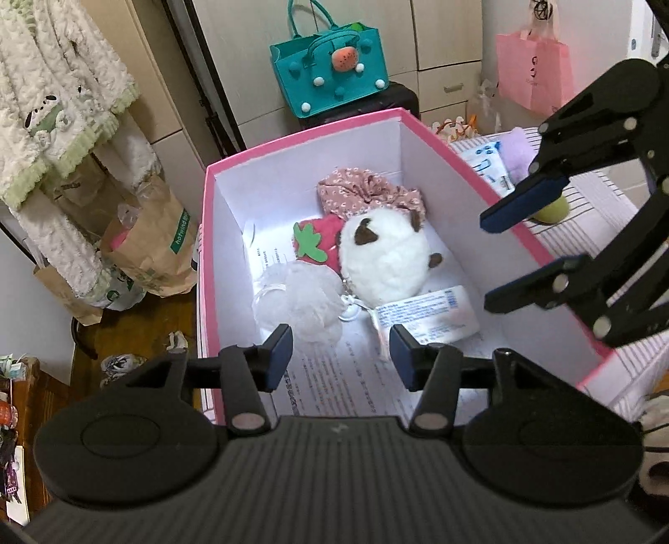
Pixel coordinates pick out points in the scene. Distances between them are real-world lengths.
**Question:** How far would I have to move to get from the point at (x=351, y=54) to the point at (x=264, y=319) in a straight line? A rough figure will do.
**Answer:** 28 inches.

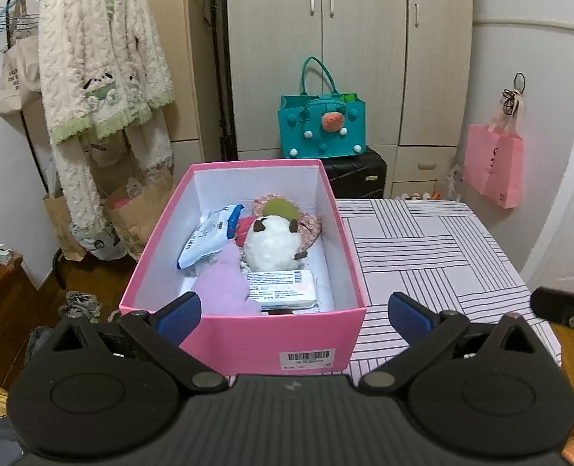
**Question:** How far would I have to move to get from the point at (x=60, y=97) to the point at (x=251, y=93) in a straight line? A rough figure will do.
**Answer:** 26 inches.

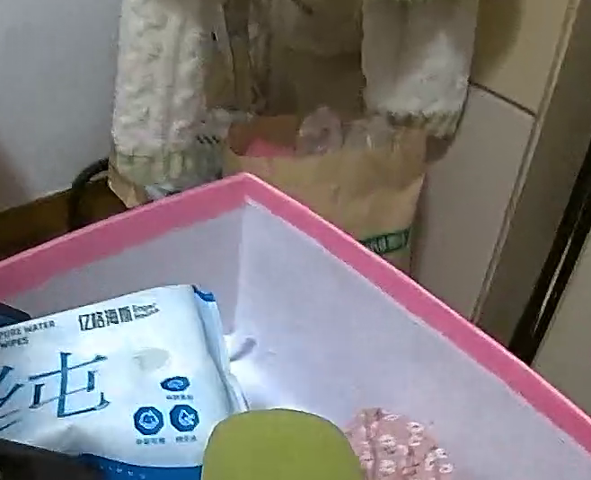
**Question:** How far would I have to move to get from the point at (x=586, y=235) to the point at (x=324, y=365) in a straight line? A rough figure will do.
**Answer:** 29 inches.

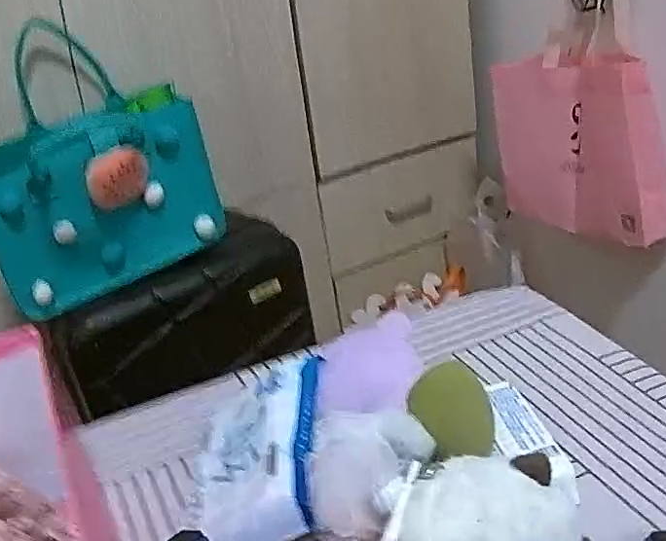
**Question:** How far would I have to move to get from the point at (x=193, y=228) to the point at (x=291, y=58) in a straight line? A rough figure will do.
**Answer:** 14 inches.

